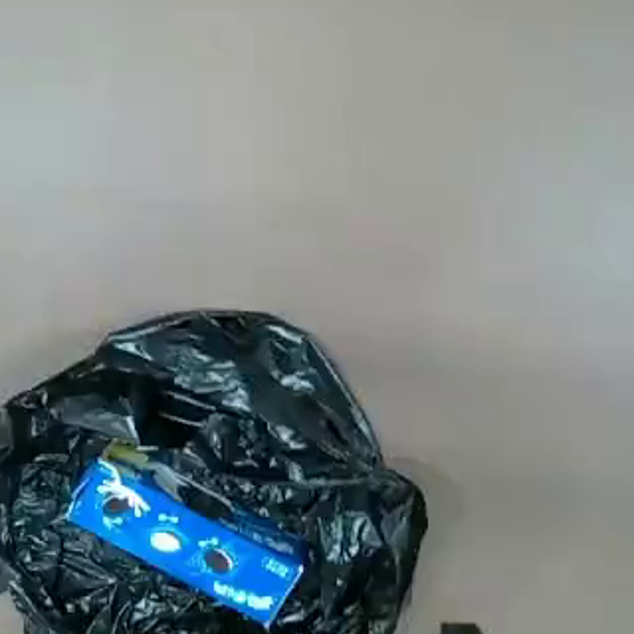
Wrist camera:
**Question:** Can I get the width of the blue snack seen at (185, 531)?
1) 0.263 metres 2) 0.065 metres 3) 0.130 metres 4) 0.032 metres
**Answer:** 2

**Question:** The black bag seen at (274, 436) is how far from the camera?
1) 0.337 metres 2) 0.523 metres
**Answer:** 2

